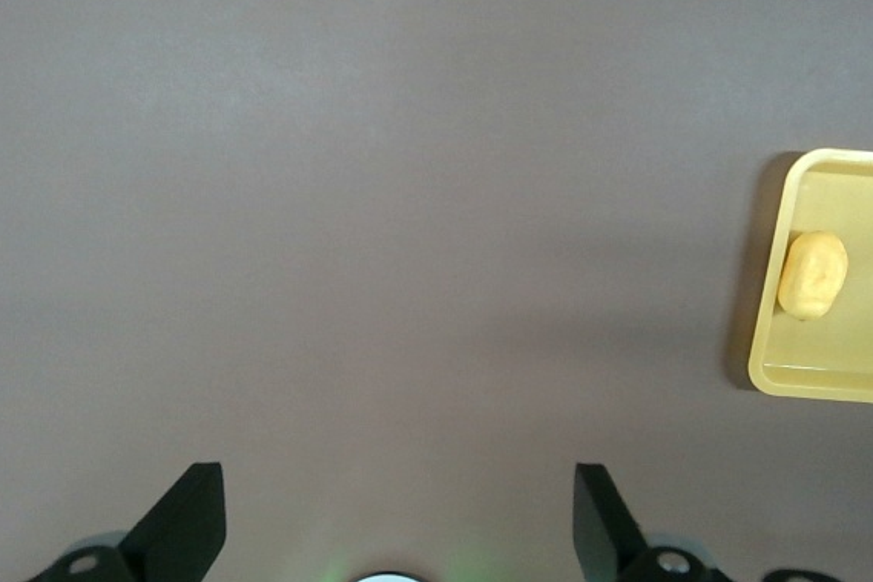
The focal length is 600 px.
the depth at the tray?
Around 64.1 centimetres.
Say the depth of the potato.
Around 59.5 centimetres.
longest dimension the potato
Around 9.1 centimetres.
